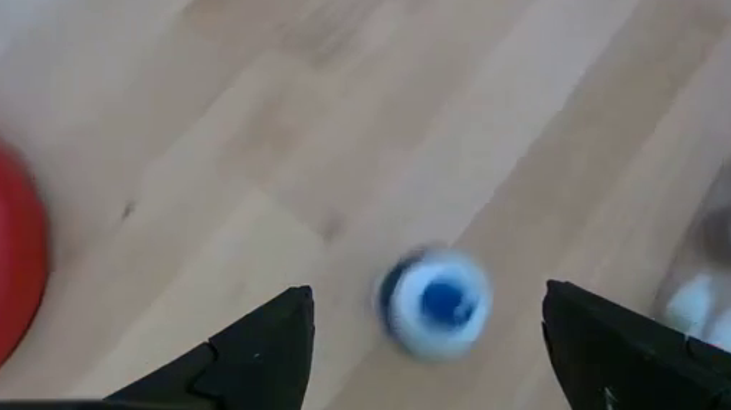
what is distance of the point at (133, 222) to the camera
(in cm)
Roughly 22.6cm.
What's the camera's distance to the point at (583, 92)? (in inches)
10.2in from the camera.
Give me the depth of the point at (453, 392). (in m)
0.216m from the camera.
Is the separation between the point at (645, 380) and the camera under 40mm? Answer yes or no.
no
